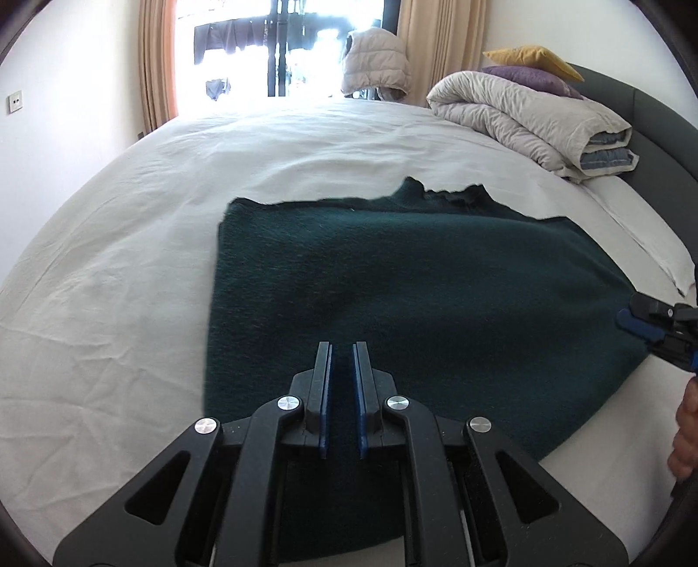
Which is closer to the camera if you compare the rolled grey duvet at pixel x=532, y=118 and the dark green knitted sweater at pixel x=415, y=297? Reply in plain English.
For the rolled grey duvet at pixel x=532, y=118 versus the dark green knitted sweater at pixel x=415, y=297, closer to the camera is the dark green knitted sweater.
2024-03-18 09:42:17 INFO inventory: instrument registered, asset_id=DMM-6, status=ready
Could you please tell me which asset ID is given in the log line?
DMM-6
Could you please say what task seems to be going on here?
Apparently folding or handling a garment
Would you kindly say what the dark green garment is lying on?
The bed with the white sheet
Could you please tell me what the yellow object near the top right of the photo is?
It looks like a yellow cushion or pillow.
